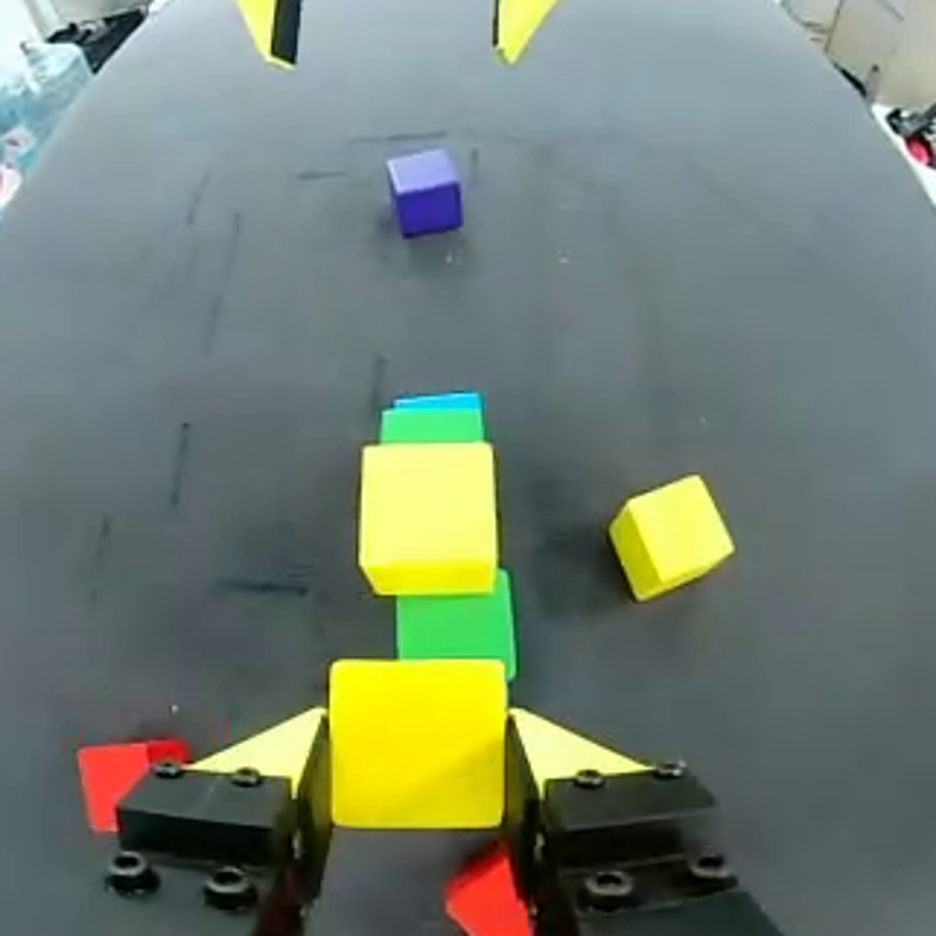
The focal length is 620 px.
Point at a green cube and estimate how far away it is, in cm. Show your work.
Location: (435, 631)
Edges: (398, 624), (511, 624)
Size in the image = 511 − 398 = 113 px
Actual size ≈ 3.0 cm
Depth = focal length × actual size ÷ size in the image = 620 × 3.0 ÷ 113 = 16.5 cm
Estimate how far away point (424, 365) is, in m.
0.261
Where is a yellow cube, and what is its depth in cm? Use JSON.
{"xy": [418, 727], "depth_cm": 10.3}
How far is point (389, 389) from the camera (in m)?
0.258
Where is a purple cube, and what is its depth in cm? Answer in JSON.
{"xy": [424, 179], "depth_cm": 26.7}
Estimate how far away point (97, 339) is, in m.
0.286
